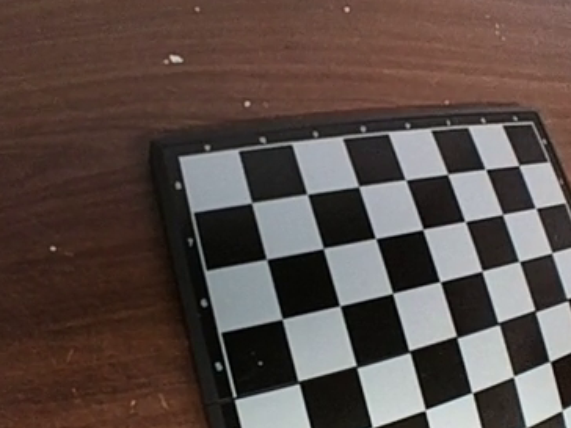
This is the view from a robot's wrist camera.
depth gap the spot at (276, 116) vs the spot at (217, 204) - 2.0 inches
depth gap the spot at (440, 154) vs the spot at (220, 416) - 3.5 inches
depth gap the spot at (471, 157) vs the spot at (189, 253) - 2.7 inches
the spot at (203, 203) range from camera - 10.7 inches
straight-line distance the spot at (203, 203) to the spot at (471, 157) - 6.9 inches
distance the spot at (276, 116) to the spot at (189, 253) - 4.3 inches
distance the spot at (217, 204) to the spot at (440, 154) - 5.7 inches
